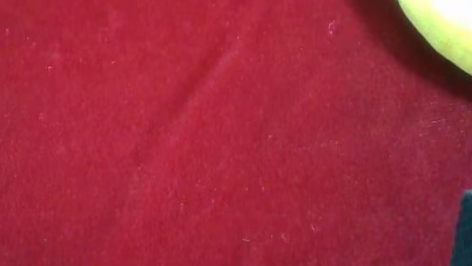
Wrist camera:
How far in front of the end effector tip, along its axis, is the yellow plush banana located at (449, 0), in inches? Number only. 12.2
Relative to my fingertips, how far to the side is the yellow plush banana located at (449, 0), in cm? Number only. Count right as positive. +18.2
